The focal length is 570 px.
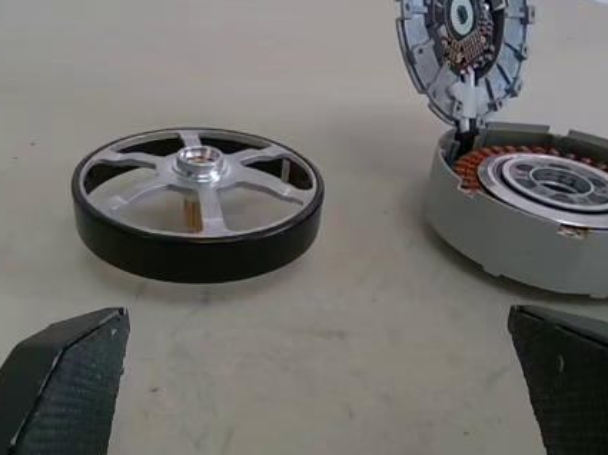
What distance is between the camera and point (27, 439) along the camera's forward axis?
59mm

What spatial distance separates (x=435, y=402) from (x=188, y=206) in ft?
0.36

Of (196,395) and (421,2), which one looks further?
(421,2)

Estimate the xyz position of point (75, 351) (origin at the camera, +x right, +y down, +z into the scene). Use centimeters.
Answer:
(-3.1, 1.7, 7.5)

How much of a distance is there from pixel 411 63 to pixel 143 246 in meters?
0.14

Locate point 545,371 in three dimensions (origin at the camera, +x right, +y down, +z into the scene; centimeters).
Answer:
(3.9, 2.3, 9.2)

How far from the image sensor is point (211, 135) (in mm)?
235

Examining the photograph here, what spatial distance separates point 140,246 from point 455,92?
15.0cm

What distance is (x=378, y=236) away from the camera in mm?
225

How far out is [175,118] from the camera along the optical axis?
303 millimetres

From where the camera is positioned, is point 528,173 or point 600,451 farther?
point 528,173

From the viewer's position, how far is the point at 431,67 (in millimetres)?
250

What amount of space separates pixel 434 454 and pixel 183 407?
2.52 inches

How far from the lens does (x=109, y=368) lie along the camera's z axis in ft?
0.29

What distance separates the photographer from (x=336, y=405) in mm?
149

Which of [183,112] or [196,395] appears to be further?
[183,112]

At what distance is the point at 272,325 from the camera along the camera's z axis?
0.17 meters

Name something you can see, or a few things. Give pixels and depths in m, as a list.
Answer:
- small flat spoked rotor (198, 201): 0.196 m
